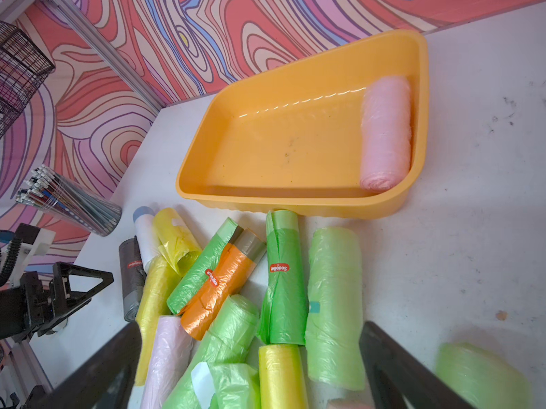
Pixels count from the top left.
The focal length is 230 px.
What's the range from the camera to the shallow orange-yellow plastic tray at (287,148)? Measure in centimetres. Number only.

40.8

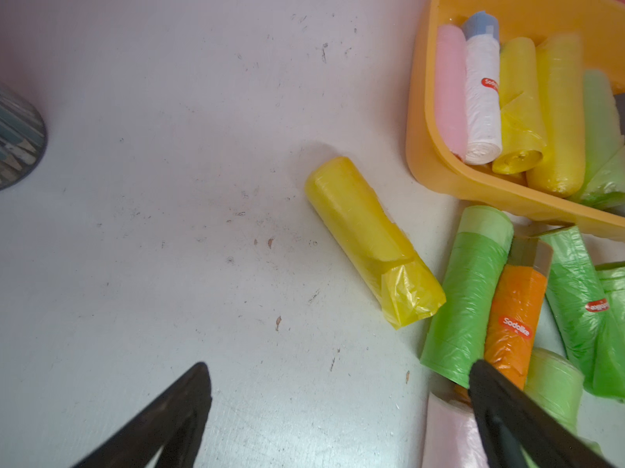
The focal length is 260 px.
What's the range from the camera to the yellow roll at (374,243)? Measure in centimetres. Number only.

19.8

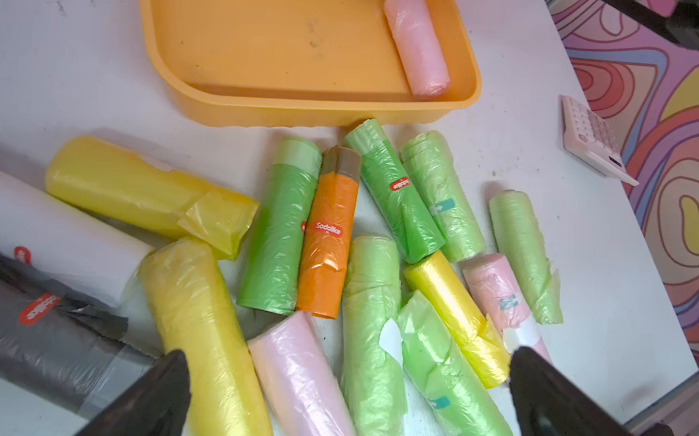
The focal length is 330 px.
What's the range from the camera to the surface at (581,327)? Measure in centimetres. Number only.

45.0

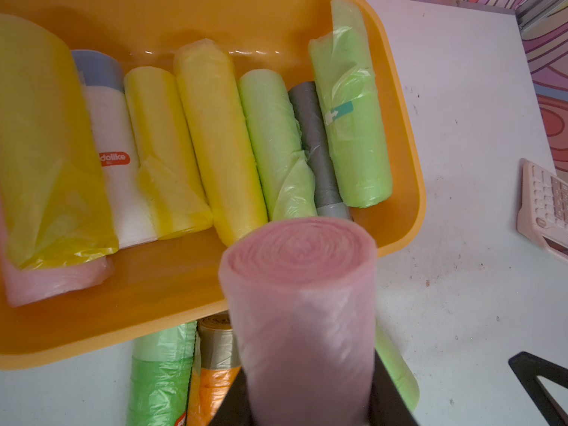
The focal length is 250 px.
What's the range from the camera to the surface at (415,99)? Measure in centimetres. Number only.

33.5

